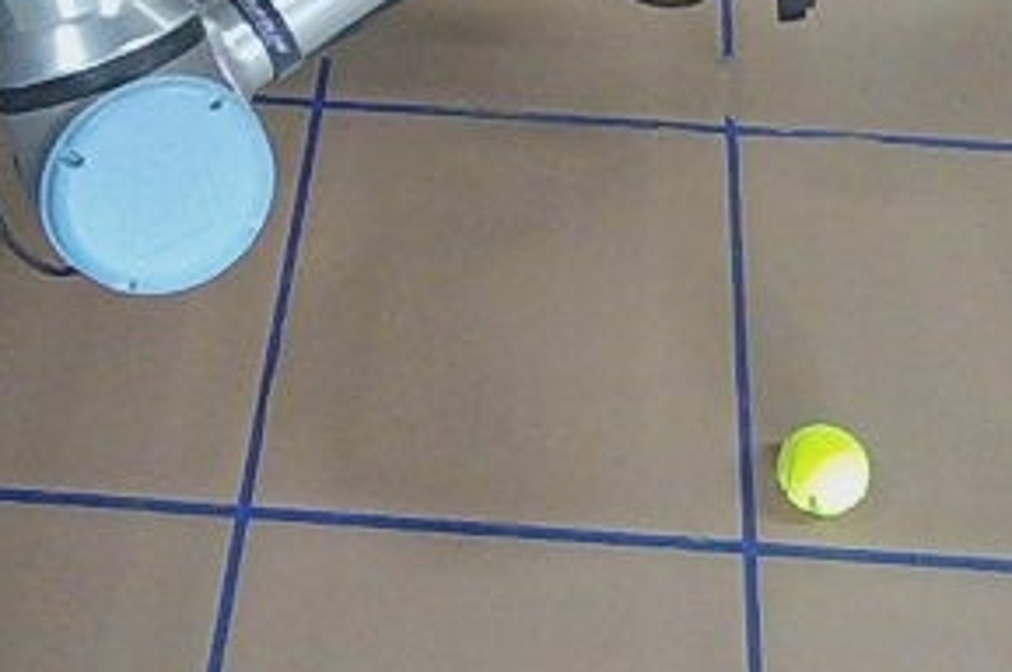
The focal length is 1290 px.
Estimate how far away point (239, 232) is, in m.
0.670
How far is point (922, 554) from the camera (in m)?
1.002
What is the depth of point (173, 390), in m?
1.080
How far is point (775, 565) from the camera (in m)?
0.999
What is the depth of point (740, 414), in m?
1.068
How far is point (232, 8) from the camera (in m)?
0.809
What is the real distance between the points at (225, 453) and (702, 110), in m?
0.546
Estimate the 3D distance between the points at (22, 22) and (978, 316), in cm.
83.9
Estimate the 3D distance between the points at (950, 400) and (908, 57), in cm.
36.9
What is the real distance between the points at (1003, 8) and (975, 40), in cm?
5.5
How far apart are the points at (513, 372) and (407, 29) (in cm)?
39.3
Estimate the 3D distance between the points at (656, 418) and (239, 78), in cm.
47.4
